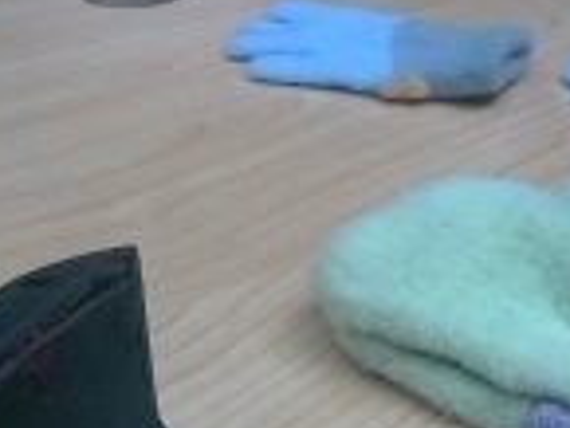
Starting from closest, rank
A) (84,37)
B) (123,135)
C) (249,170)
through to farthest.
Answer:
(249,170)
(123,135)
(84,37)

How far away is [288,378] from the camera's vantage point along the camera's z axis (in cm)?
20.0

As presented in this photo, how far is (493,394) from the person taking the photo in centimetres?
17.5

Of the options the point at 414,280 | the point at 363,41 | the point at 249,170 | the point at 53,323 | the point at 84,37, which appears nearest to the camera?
the point at 53,323

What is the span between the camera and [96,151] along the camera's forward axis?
12.27 inches

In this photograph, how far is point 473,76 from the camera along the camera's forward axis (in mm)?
326

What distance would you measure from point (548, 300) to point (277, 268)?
83 millimetres

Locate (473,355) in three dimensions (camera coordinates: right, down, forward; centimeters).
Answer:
(4.0, 3.0, 17.6)

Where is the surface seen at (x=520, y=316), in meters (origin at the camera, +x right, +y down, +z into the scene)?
(0.052, 0.022, 0.182)

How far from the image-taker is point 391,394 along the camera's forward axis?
0.193 m

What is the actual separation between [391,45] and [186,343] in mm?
193

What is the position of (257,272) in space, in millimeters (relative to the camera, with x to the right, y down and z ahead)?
(-6, 16, 239)

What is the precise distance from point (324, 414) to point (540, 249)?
0.062 m

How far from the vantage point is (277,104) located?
34.3cm

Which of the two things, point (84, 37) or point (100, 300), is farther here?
point (84, 37)

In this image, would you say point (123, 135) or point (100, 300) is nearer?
point (100, 300)

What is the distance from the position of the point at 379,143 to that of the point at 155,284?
0.108 metres

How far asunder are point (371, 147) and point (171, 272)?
0.096m

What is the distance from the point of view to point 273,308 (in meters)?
0.224

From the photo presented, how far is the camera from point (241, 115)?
0.334 m

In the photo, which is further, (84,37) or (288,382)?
(84,37)

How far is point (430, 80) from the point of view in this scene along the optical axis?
0.333m

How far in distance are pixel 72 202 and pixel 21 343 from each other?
21.1 centimetres
